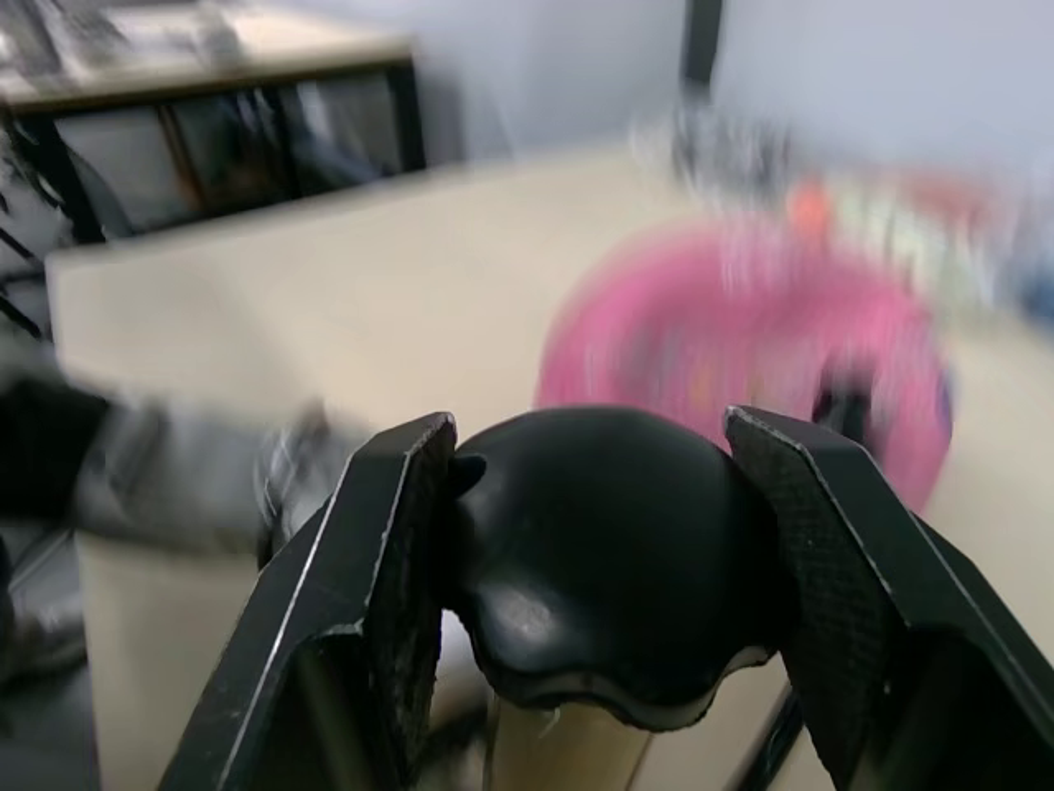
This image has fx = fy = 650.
What's the minimum gripper opening that fits around the black T-handle at column 600, row 561? No need to be exact.

4 centimetres

Distance of the black T-handle at column 600, row 561 from the lens? No need to be exact.

7 centimetres

